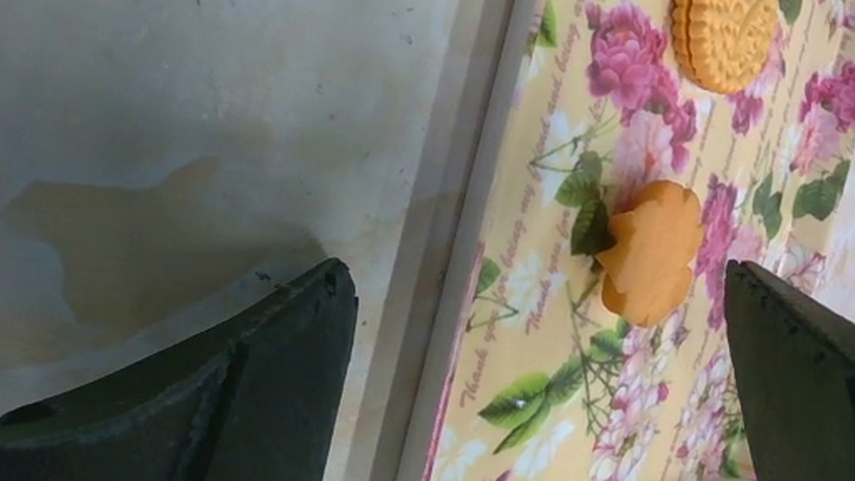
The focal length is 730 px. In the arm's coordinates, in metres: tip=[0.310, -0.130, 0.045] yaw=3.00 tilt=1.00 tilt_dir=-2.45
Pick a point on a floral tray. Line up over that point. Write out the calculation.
Floral tray: at (577, 461)
Where the gripper would land: (438, 247)
Gap right in the picture ≈ 0.056 m
Gap up in the picture ≈ -0.083 m
Picture right, in the arm's axes = (cos(yaw), sin(yaw)) = (cos(3.00), sin(3.00)) = (-0.990, 0.141)
Picture up, in the arm's axes = (-sin(yaw), cos(yaw)) = (-0.141, -0.990)
Move = gap right × picture right + gap up × picture up = 0.056 × (-0.990, 0.141) + (-0.083) × (-0.141, -0.990) = (-0.044, 0.090) m
Target = tip + move = (0.310, -0.130) + (-0.044, 0.090) = (0.266, -0.040) m
Length of the move = √((-0.044)² + 0.090²) = 0.100 m
Lined up before moving (within 0.02 m)? 0.100 ≥ 0.02, so no
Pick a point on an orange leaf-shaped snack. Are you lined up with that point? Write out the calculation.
Orange leaf-shaped snack: at (658, 233)
Where the gripper would land: (438, 247)
Gap right in the picture ≈ 0.065 m
Gap up in the picture ≈ -0.006 m
Picture right, in the arm's axes = (cos(yaw), sin(yaw)) = (cos(3.00), sin(3.00)) = (-0.990, 0.141)
Picture up, in the arm's axes = (-sin(yaw), cos(yaw)) = (-0.141, -0.990)
Move = gap right × picture right + gap up × picture up = 0.065 × (-0.990, 0.141) + (-0.006) × (-0.141, -0.990) = (-0.064, 0.015) m
Target = tip + move = (0.310, -0.130) + (-0.064, 0.015) = (0.246, -0.115) m
Length of the move = √((-0.064)² + 0.015²) = 0.066 m
Lined up (within 0.02 m)? 0.066 ≥ 0.02, so no
